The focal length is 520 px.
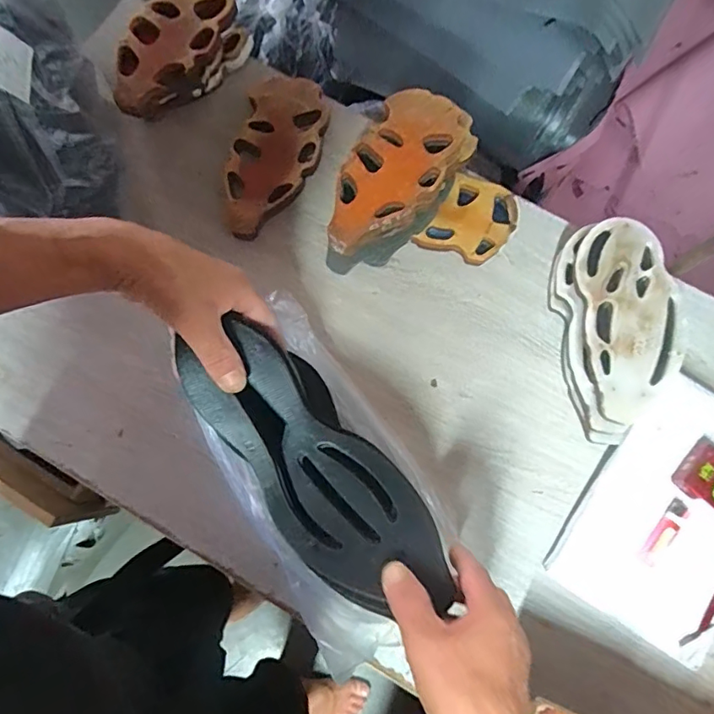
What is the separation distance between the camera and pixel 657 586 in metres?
0.58

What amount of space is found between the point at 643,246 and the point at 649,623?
0.41 meters

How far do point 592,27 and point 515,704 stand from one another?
3.548ft

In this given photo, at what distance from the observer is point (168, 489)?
606 mm

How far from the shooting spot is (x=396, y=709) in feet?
4.10

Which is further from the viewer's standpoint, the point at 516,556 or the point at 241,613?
the point at 241,613

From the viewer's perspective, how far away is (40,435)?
61.7 cm

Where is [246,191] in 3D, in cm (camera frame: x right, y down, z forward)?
(-14.2, -21.2, 67.0)

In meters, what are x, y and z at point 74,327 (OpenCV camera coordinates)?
(-0.346, -0.036, 0.643)

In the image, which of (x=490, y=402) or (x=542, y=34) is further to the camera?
(x=542, y=34)

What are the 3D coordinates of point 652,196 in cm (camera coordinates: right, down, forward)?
(73.7, -40.1, 130.9)

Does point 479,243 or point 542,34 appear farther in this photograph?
point 542,34

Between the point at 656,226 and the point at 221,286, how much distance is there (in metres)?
1.27

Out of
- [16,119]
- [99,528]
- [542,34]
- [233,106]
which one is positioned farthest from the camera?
[99,528]

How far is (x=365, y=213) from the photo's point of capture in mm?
570

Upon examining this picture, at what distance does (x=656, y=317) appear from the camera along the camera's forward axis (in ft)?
1.90

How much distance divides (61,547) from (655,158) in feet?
5.41

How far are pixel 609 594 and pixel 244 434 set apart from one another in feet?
1.46

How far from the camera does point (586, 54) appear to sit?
3.195ft

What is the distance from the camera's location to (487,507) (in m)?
0.61

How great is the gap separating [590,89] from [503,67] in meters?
0.20

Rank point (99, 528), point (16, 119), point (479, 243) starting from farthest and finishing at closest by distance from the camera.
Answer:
point (99, 528) → point (479, 243) → point (16, 119)

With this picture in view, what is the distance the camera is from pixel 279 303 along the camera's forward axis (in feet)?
1.91
